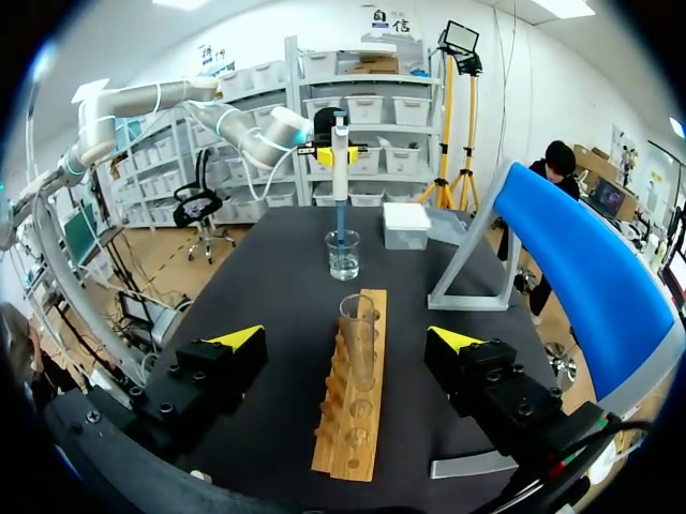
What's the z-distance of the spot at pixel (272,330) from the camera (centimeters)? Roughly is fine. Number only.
35
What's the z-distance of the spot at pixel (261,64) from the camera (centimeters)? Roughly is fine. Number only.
130
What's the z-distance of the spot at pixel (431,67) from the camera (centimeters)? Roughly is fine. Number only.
149
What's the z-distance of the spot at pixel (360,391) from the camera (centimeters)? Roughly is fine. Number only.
19
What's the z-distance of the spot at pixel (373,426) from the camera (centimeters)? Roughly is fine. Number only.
16
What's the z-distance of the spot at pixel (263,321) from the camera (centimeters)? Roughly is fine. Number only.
37
